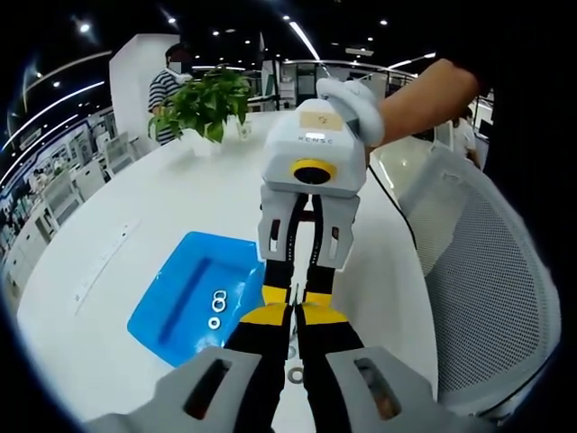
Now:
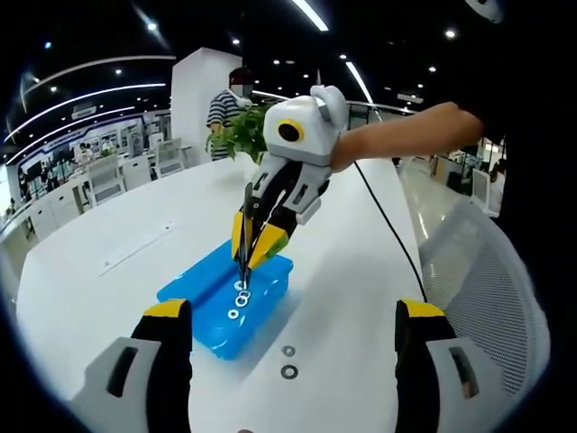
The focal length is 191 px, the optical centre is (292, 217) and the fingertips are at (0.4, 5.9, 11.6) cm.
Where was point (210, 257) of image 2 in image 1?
[172, 260]
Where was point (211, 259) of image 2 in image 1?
[173, 262]
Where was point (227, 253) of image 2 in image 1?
[189, 251]
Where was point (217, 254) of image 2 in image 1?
[179, 254]
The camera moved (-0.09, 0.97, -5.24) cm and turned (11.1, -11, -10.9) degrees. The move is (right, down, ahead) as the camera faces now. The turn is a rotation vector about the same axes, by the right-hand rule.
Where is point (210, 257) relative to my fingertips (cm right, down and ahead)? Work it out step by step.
In image 1: (172, 260)
Lens distortion: large, but it mostly cancels out here
Without the rotation = (172, 260) rotated by (-11.1, 11, 10.9) degrees = (205, 275)
Parallax in y = 275 − 257 = 18 px
Pixels from centre = 275 − 217 = 58 px
Depth = (focal length × move down − pixels from centre × move ahead) / parallax = (191 × 0.97 − 58 × (-5.24)) / 18 = (185.27 − (-303.92)) / 18 = 489.19 / 18 = 27.2 cm
Right of the camera ≈ -12.8 cm
Down from the camera ≈ 6.2 cm
From the fingertips = (right, down, depth) − fingertips = (-12.8, 6.2, 27.2) − (0.4, 5.9, 11.6) = (-13.2, 0.3, 15.6) cm
Between the fingers? no
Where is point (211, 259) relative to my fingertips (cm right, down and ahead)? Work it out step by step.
In image 1: (173, 262)
Lens distortion: large, but it mostly cancels out here
Without the rotation = (173, 262) rotated by (-11.1, 11, 10.9) degrees = (205, 277)
Parallax in y = 277 − 259 = 18 px
Pixels from centre = 277 − 217 = 60 px
Depth = (focal length × move down − pixels from centre × move ahead) / parallax = (191 × 0.97 − 60 × (-5.24)) / 18 = (185.27 − (-314.4)) / 18 = 499.67 / 18 = 27.8 cm
Right of the camera ≈ -12.8 cm
Down from the camera ≈ 6.6 cm
From the fingertips = (right, down, depth) − fingertips = (-12.8, 6.6, 27.8) − (0.4, 5.9, 11.6) = (-13.2, 0.7, 16.2) cm
Between the fingers? no
